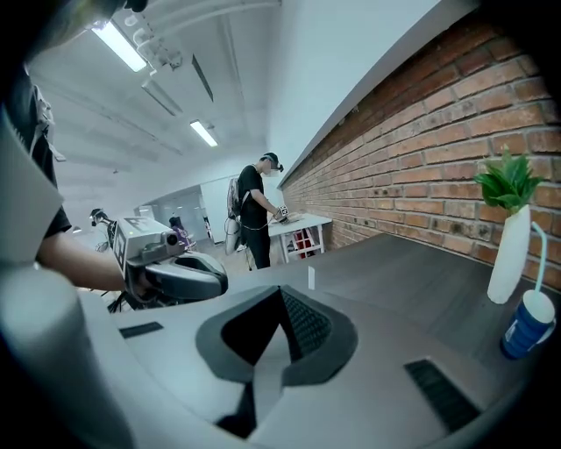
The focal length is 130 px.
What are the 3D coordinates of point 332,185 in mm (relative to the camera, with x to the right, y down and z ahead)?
(454, -306, 1080)

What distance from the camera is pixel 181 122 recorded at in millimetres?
2219

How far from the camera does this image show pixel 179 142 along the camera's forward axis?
118.64 inches

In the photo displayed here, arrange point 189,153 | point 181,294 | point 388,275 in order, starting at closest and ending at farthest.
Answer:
point 181,294 → point 388,275 → point 189,153

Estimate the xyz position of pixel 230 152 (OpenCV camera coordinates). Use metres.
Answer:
(-1.620, -2.220, 3.843)

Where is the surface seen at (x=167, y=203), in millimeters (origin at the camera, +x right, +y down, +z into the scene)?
(-4314, -681, 4153)

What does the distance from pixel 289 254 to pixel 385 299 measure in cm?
100.1

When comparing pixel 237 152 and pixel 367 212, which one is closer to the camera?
pixel 367 212

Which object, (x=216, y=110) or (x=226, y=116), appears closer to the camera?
(x=216, y=110)

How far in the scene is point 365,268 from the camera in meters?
0.385

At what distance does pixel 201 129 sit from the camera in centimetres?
225.6

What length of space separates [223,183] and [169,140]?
2.094m

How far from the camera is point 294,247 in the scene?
4.184 ft

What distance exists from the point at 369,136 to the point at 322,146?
572 millimetres

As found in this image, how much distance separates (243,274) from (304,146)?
113.8cm

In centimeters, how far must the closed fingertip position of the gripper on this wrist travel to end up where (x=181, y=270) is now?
10.9

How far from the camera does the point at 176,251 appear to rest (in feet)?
0.578

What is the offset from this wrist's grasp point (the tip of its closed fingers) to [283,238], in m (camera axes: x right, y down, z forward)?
(0.037, 0.113, 1.088)

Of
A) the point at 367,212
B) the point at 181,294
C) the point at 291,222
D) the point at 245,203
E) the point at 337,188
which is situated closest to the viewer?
the point at 181,294

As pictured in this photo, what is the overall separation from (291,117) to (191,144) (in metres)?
3.829

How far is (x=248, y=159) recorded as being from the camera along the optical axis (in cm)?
392.9

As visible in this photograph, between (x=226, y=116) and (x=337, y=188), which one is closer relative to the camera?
(x=337, y=188)

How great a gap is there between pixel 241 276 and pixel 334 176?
0.981 m

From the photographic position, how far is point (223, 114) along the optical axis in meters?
2.349

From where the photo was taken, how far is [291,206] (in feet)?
10.367

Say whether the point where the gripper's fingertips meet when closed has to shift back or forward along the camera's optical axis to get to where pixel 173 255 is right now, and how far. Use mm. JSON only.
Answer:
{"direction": "forward", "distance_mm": 62}

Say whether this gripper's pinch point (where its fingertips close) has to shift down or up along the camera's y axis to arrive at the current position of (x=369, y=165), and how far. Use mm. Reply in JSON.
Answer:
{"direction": "up", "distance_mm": 357}
